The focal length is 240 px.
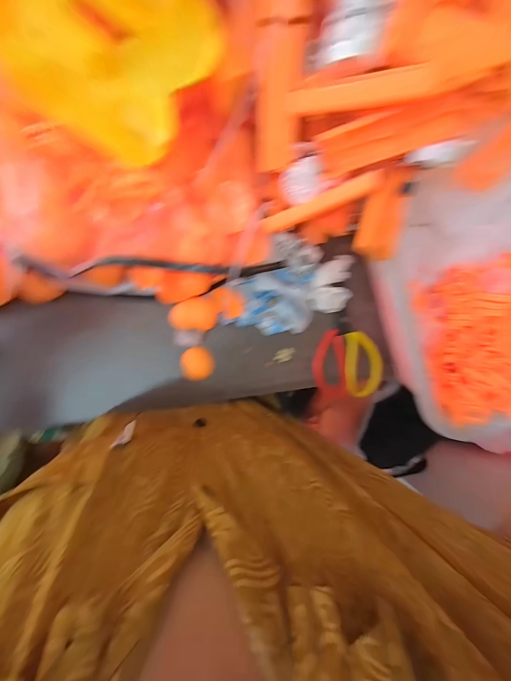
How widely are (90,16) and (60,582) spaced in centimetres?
35.6

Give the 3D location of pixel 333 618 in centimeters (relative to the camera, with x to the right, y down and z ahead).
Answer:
(3.8, 13.6, 11.8)

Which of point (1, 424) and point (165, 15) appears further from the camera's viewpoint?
point (1, 424)

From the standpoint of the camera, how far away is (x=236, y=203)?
24.1 centimetres

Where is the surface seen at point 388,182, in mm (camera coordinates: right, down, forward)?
(119, -142, 216)

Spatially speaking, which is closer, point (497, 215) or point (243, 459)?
point (243, 459)

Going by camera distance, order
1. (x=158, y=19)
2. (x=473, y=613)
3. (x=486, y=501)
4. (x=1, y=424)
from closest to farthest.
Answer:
(x=473, y=613) → (x=158, y=19) → (x=1, y=424) → (x=486, y=501)

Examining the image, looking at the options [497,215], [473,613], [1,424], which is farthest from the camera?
[1,424]

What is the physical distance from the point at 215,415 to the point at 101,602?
0.174 meters

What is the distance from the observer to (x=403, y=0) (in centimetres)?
16.5

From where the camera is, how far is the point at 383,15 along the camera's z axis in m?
0.169

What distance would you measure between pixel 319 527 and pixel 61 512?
0.542 feet

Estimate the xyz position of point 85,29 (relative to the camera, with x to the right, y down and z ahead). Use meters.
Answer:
(-0.123, -0.225, 0.174)

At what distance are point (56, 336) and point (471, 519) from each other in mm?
1031

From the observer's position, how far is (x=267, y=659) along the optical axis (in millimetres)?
110

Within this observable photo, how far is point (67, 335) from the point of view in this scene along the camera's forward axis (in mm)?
380

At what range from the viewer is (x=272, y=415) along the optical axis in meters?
0.298

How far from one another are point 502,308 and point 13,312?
0.574m

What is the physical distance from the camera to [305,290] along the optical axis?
30.7cm

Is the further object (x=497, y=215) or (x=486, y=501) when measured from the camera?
(x=486, y=501)

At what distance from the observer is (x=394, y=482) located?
21.8 centimetres

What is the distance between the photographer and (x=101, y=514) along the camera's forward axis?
0.484ft

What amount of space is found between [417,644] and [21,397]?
467mm
